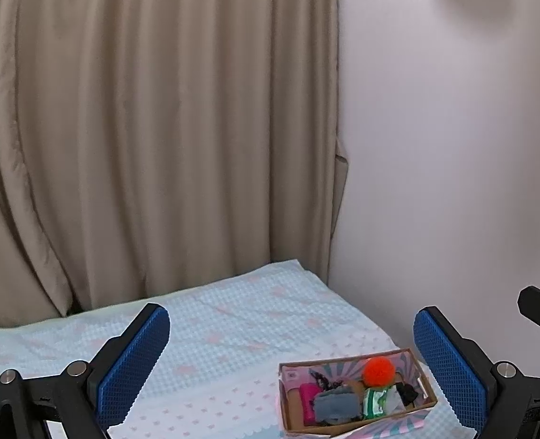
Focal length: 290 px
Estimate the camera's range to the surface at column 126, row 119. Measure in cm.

78.7

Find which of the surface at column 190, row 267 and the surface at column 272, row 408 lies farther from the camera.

surface at column 190, row 267

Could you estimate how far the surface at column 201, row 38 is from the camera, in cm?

74.8

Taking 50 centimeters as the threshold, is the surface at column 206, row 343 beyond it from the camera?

Yes

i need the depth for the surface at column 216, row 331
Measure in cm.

77.6

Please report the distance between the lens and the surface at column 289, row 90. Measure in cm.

94.7

